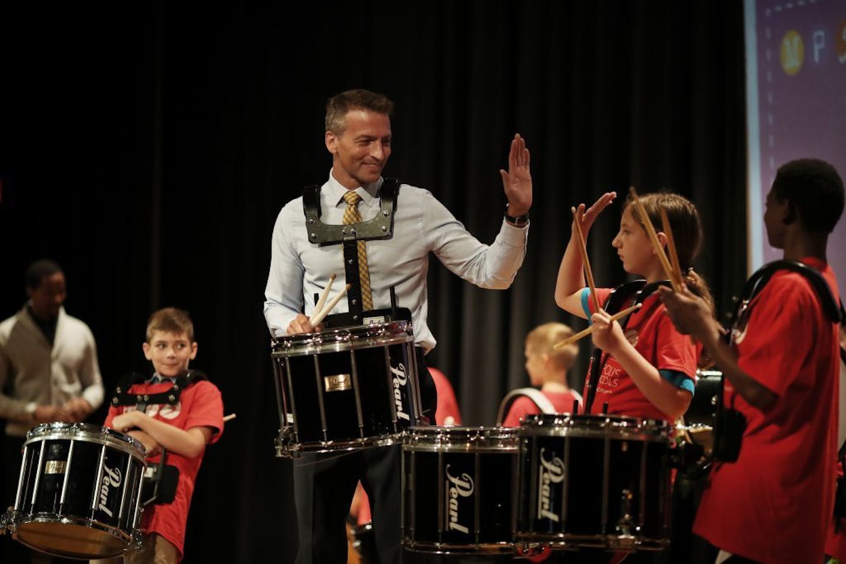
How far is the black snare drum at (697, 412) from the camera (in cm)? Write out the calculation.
Endpoints: (719, 371), (705, 453)
Physical size ≈ 27.4 cm
Apparent size = √((719 - 705)² + (453 - 371)²) = 83 px
Focal length ≈ 2140 px
Depth = focal length × physical size / apparent size = 2140 × 27.4 / 83 = 706.5 cm
